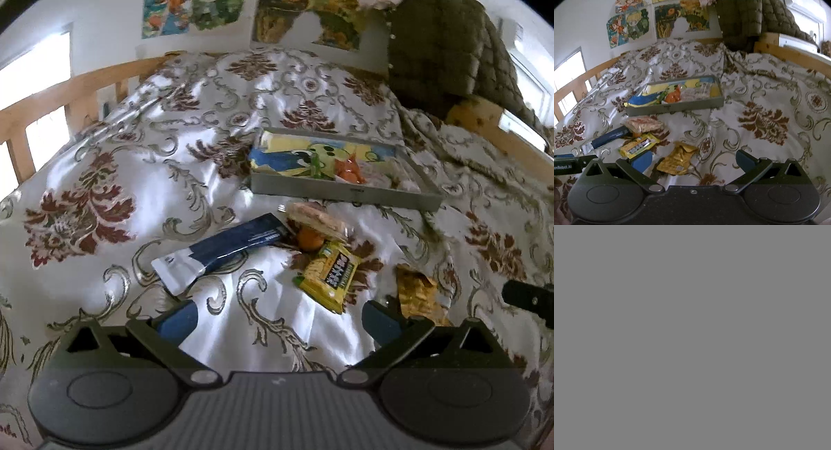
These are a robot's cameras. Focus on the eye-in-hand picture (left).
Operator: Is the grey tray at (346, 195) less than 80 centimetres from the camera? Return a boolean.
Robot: true
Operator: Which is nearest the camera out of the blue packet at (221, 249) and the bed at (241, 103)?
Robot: the blue packet
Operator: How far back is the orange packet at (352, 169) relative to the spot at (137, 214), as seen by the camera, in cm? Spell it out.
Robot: seventeen centimetres
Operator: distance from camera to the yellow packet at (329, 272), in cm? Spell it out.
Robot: twenty-eight centimetres
